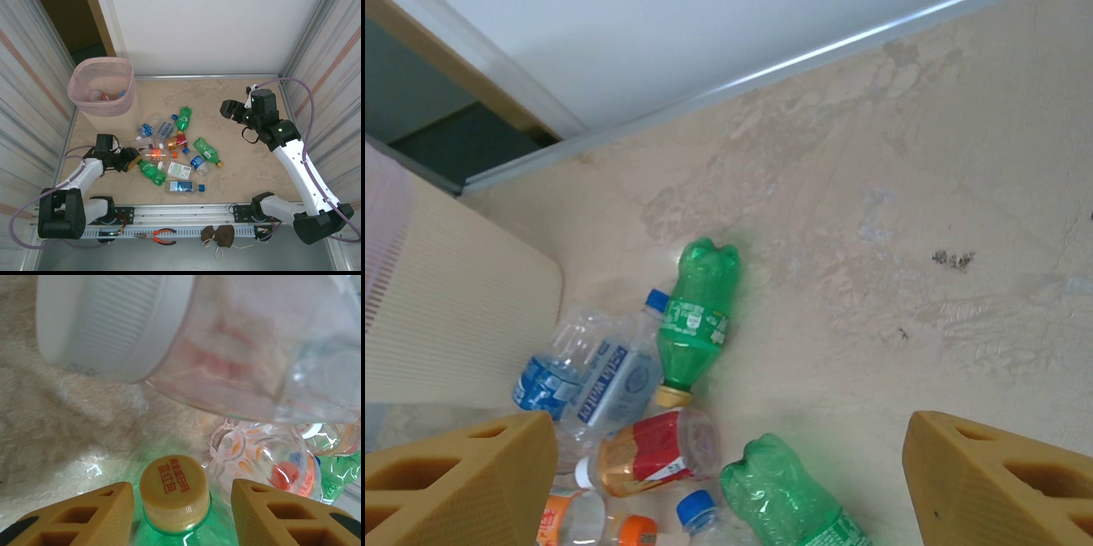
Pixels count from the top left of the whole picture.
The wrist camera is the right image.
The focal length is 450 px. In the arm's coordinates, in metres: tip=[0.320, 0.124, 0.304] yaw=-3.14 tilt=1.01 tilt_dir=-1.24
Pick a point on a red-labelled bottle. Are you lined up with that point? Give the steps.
Red-labelled bottle: pixel (650, 448)
Going straight down, the gripper lands at: (914, 478)
Gap right in the picture ≈ -0.194 m
Gap up in the picture ≈ 0.021 m
Picture right, in the arm's axes = (cos(yaw), sin(yaw)) = (cos(-3.14), sin(-3.14)) = (-1.000, -0.002)
Picture up, in the arm's axes = (-sin(yaw), cos(yaw)) = (0.002, -1.000)
Move = gap right × picture right + gap up × picture up = -0.194 × (-1.000, -0.002) + 0.021 × (0.002, -1.000) = (0.194, -0.021) m
New position = tip + move = (0.320, 0.124) + (0.194, -0.021) = (0.514, 0.103) m
Length of the move = √(0.194² + (-0.021)²) = 0.195 m
Lined up (within 0.02 m)? 0.195 ≥ 0.02, so no
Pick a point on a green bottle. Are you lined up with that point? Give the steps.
Green bottle: pixel (694, 318)
Going straight down, the gripper lands at: (914, 478)
Gap right in the picture ≈ -0.157 m
Gap up in the picture ≈ 0.128 m
Picture right, in the arm's axes = (cos(yaw), sin(yaw)) = (cos(-3.14), sin(-3.14)) = (-1.000, -0.002)
Picture up, in the arm's axes = (-sin(yaw), cos(yaw)) = (0.002, -1.000)
Move = gap right × picture right + gap up × picture up = -0.157 × (-1.000, -0.002) + 0.128 × (0.002, -1.000) = (0.157, -0.128) m
New position = tip + move = (0.320, 0.124) + (0.157, -0.128) = (0.477, -0.004) m
Length of the move = √(0.157² + (-0.128)²) = 0.203 m
Lined up (within 0.02 m)? 0.203 ≥ 0.02, so no
